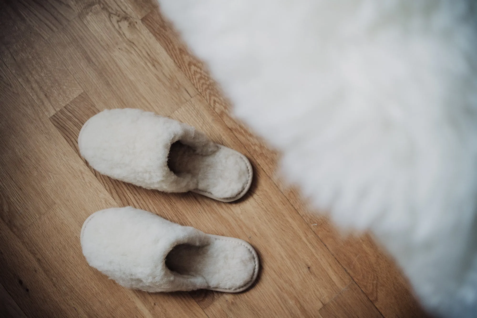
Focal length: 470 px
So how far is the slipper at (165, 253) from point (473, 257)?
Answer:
About 416 mm
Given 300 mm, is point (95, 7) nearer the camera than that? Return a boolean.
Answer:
False
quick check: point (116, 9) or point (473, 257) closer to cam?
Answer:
Point (473, 257)
